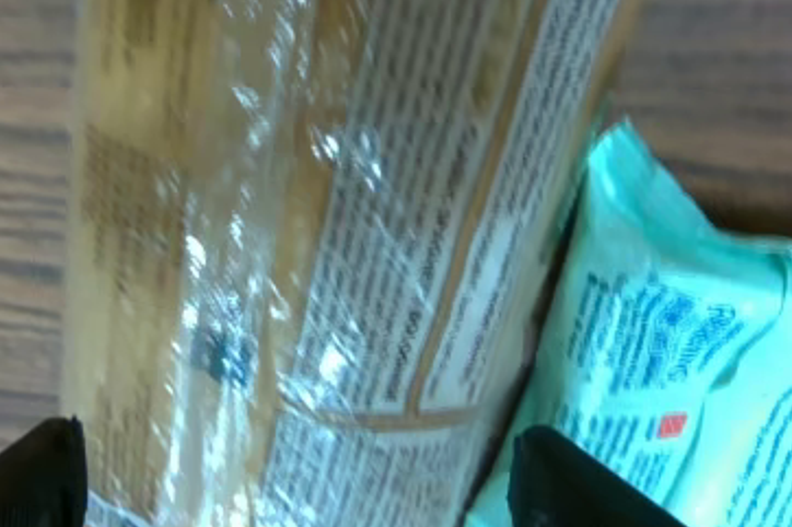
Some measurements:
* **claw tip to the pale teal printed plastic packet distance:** 78 millimetres
